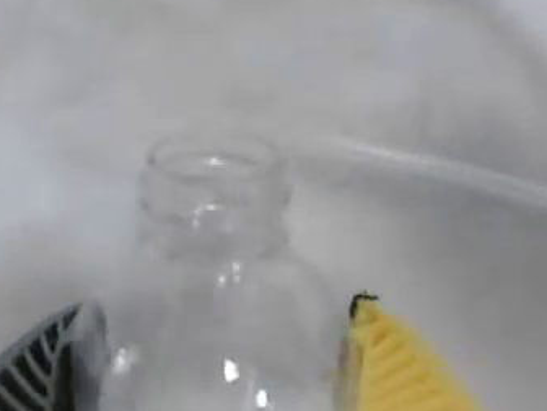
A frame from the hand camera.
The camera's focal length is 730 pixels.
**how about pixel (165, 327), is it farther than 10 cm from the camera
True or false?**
true

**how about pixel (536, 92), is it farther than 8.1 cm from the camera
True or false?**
true

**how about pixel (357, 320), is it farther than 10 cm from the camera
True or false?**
true

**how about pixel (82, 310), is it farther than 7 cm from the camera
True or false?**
true

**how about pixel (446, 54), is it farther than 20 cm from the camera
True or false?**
false

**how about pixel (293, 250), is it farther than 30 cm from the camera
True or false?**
false

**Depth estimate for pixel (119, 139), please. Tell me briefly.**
Roughly 12 cm from the viewpoint.

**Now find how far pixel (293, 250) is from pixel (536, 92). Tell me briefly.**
About 5 cm, straight-line.

